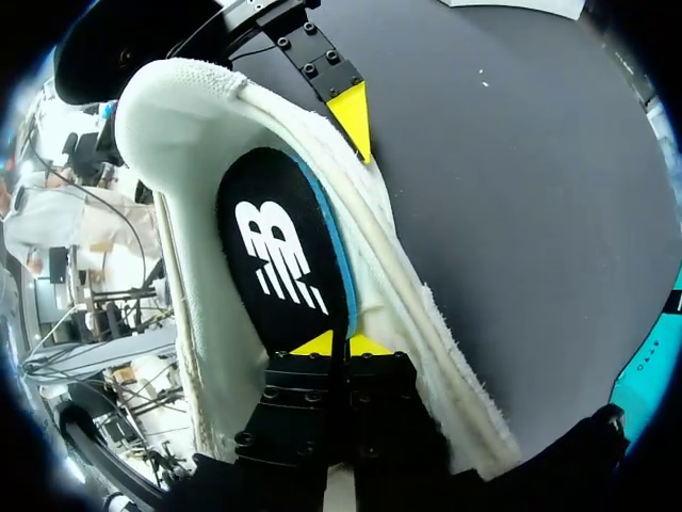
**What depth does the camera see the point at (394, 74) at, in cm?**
12.3

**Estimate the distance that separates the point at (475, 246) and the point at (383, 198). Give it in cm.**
5.9

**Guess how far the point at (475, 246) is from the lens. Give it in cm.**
11.1

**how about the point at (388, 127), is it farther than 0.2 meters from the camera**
no

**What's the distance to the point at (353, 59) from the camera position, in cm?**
13.2

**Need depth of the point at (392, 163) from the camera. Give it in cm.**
12.5

